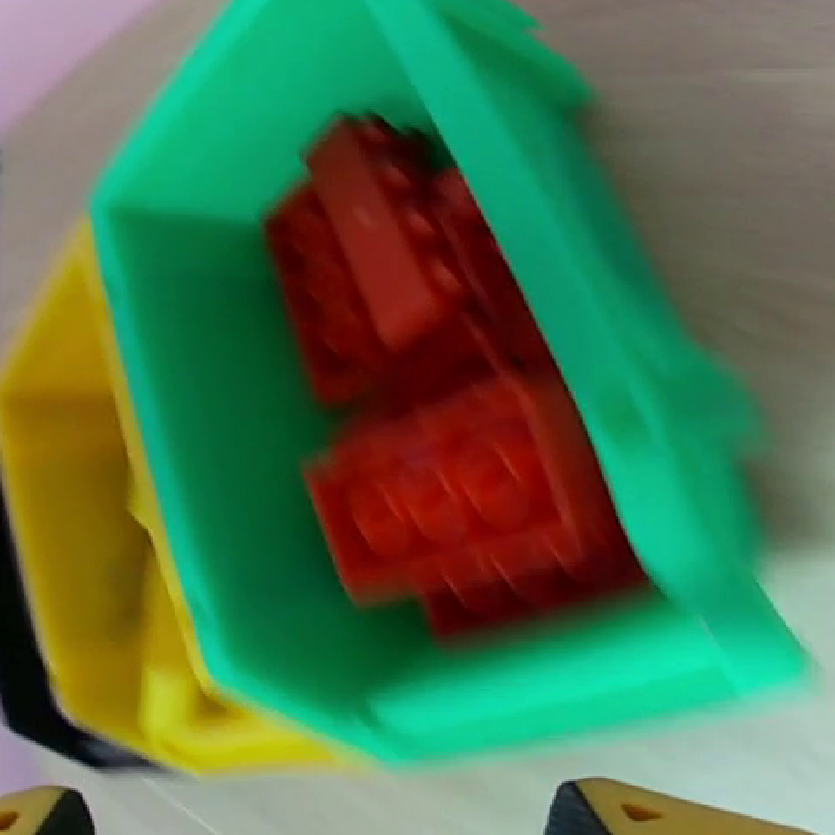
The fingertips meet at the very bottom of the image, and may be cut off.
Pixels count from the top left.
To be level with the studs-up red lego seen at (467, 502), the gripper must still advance three inches.
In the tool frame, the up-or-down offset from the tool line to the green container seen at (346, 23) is four inches up.
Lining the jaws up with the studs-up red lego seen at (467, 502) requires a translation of one inch to the right and zero inches up.
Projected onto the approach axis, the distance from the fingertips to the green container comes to five inches.
